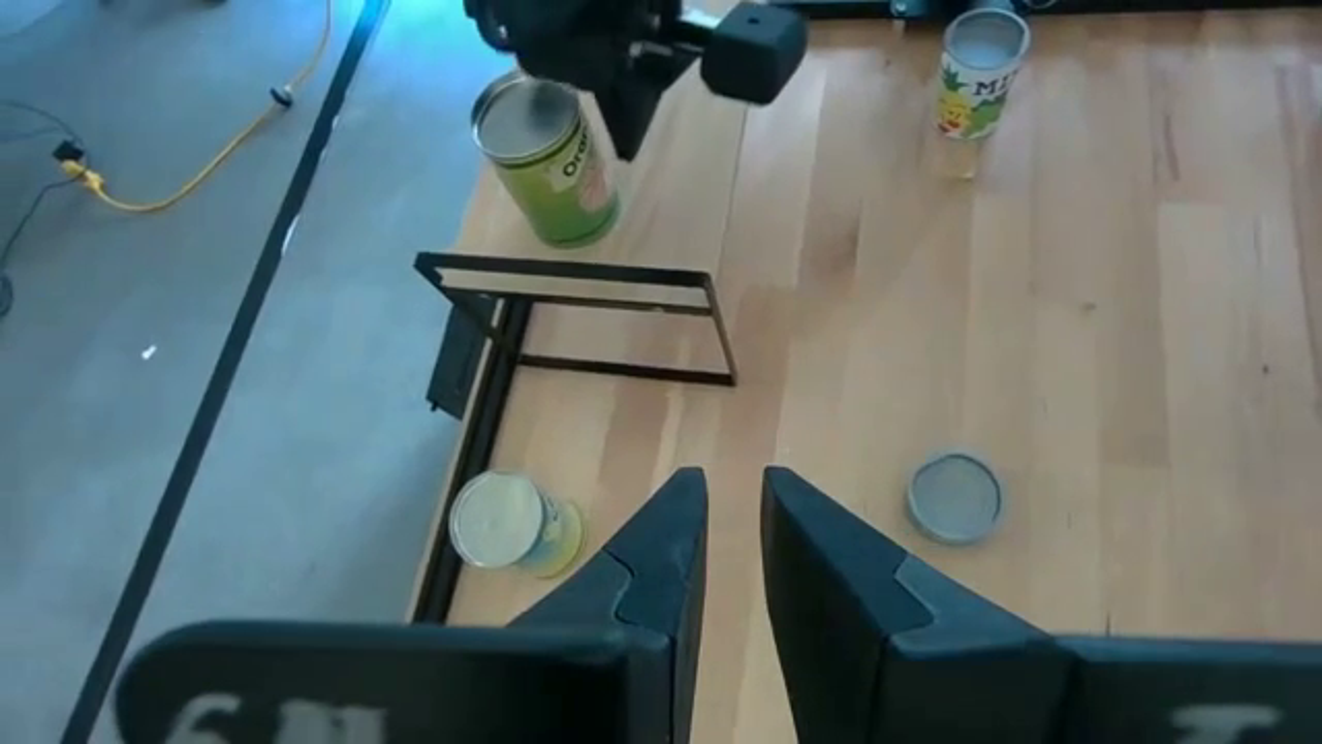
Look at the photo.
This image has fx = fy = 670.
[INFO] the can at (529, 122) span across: 2.5 inches
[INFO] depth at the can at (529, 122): 15.5 inches
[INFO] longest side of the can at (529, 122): 4.5 inches
